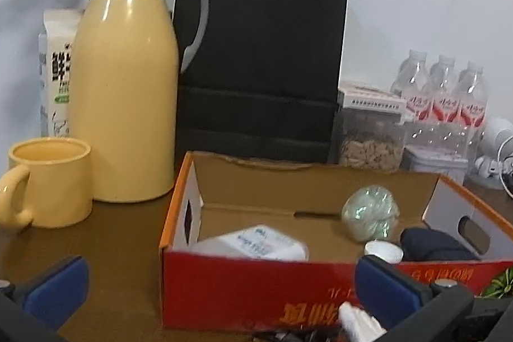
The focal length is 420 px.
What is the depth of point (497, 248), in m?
0.35
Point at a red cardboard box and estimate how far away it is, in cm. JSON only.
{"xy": [264, 291], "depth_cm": 28.0}
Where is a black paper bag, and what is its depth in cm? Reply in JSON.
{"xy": [264, 56], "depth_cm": 60.1}
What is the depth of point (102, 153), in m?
0.48
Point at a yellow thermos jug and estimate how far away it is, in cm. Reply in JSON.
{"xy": [125, 84], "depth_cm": 46.5}
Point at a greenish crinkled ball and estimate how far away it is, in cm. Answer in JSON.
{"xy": [369, 211], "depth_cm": 43.1}
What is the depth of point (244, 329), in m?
0.29
